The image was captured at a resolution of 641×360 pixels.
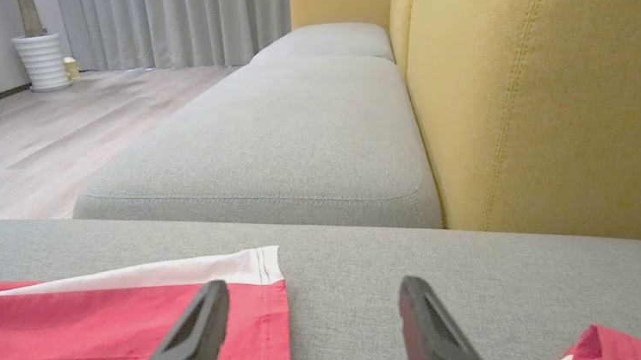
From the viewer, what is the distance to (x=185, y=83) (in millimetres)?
3157

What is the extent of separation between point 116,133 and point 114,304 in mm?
2054

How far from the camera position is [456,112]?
2.061 ft

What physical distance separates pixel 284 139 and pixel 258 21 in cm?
324.8

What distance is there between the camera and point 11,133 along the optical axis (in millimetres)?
2216

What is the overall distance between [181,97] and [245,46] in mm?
1155

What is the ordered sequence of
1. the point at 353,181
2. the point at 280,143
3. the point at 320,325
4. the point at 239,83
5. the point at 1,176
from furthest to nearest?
the point at 1,176
the point at 239,83
the point at 280,143
the point at 353,181
the point at 320,325

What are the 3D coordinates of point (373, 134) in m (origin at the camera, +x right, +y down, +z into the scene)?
(0.090, -0.075, 0.752)

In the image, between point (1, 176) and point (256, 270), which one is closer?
point (256, 270)

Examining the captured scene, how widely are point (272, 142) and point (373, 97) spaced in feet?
1.186

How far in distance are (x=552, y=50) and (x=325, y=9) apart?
2496 millimetres

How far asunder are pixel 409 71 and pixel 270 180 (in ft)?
2.694

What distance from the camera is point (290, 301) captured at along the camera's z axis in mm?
300

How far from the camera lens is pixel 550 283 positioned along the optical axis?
0.324m

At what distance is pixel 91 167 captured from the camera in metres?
1.697

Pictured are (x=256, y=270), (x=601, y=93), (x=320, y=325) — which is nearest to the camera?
(x=320, y=325)

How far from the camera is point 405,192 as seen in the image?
600 mm

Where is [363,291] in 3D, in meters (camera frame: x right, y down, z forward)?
(0.032, 0.084, 0.312)

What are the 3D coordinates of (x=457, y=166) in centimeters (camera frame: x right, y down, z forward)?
(18.7, -1.7, 59.7)

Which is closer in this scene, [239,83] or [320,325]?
[320,325]

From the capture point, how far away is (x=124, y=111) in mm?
2506

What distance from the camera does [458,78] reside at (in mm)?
629

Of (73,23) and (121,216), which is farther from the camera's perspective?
(73,23)
